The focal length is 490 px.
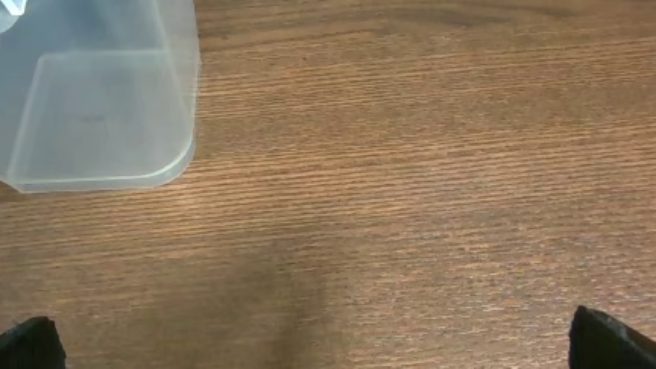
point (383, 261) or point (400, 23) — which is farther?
point (400, 23)

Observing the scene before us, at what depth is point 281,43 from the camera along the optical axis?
0.242m

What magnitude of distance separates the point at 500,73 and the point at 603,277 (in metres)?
0.101

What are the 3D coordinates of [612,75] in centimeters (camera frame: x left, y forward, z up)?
(-13.5, 24.0, 5.2)

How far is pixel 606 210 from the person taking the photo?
20.7 centimetres

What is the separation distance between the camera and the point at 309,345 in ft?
0.582

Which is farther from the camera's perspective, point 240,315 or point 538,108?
point 538,108

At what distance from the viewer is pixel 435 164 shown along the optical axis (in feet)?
0.701

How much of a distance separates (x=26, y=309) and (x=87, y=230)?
3.6 centimetres

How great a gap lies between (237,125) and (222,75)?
3.0cm

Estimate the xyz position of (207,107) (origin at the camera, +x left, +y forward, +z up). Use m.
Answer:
(0.056, 0.223, 0.036)

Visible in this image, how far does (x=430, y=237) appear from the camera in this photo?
0.650ft

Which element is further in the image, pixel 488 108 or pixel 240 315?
pixel 488 108

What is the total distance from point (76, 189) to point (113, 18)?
0.101m

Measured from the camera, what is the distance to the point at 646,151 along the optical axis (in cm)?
22.2

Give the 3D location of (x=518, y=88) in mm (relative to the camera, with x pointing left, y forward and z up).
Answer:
(-89, 234, 45)

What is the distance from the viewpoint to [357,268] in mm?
191

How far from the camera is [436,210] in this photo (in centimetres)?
20.4

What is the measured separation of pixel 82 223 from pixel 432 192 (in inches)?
5.64

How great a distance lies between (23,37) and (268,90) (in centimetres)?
11.7

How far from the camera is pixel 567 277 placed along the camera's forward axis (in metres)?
0.194
